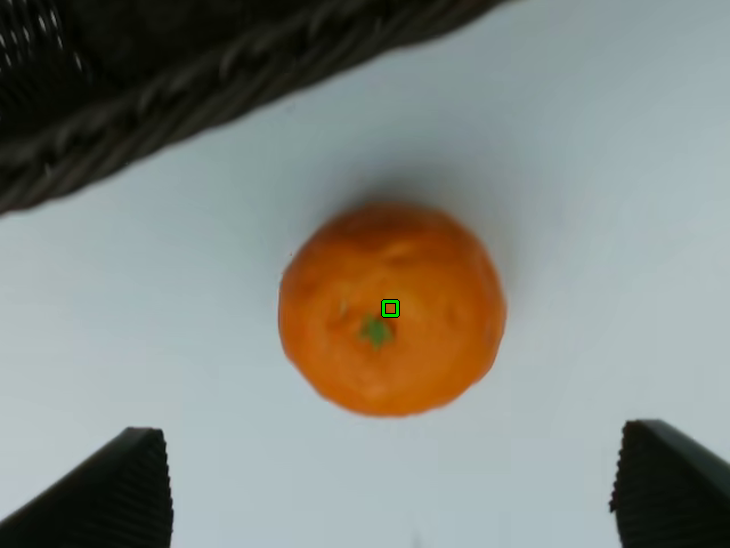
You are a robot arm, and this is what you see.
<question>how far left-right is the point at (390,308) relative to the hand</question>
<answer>Right 3 millimeters.</answer>
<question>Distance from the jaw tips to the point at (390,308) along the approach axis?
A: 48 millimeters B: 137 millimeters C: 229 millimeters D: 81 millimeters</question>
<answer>D</answer>
